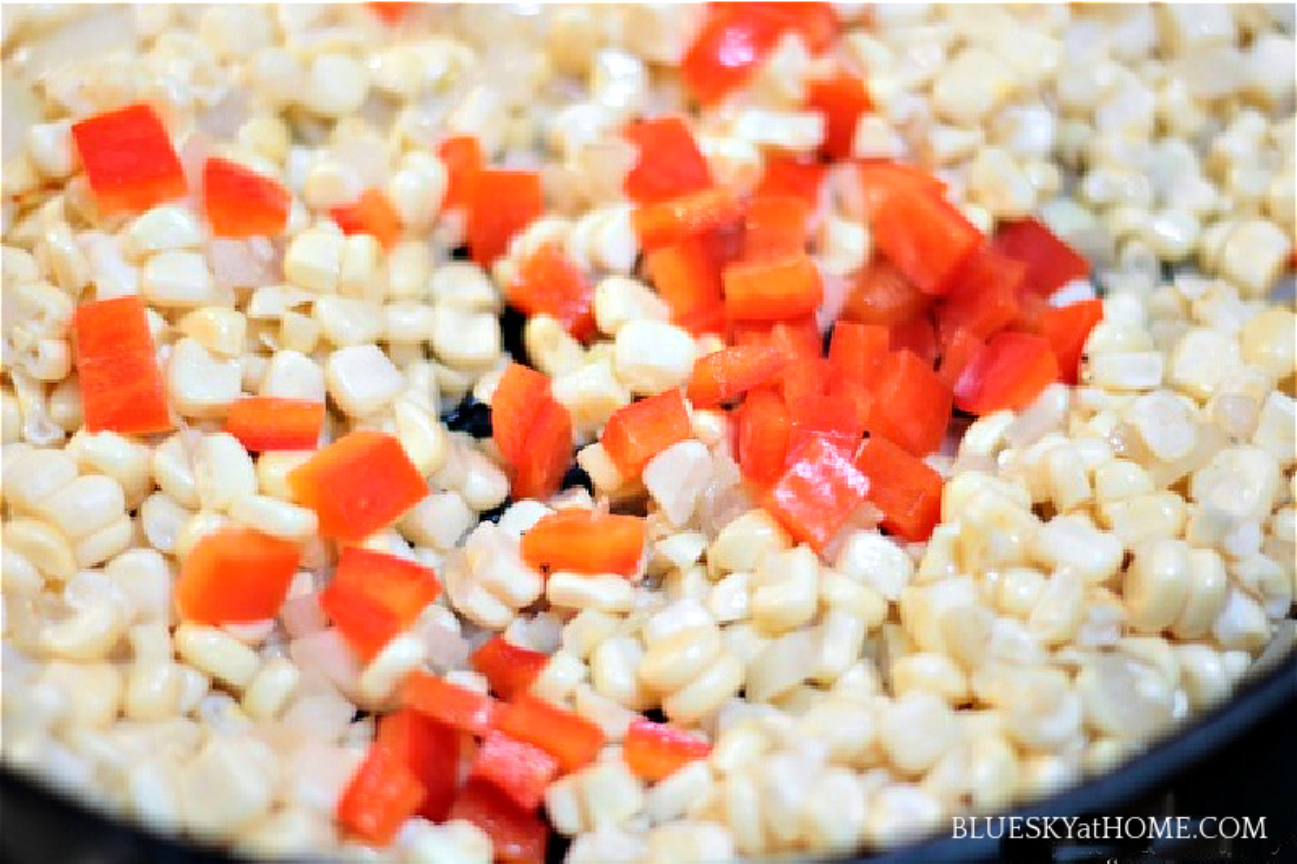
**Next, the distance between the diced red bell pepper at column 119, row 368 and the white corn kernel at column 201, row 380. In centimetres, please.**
0.9 centimetres

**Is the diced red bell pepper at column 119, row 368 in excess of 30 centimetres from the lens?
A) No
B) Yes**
A) No

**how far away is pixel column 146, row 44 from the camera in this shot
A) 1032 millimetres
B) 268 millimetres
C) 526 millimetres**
B) 268 millimetres

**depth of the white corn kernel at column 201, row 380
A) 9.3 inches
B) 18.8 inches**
A) 9.3 inches

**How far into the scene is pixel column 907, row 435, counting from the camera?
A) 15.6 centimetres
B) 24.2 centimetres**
B) 24.2 centimetres

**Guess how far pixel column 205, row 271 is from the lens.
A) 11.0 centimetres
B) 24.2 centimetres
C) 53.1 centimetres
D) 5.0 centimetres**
B) 24.2 centimetres

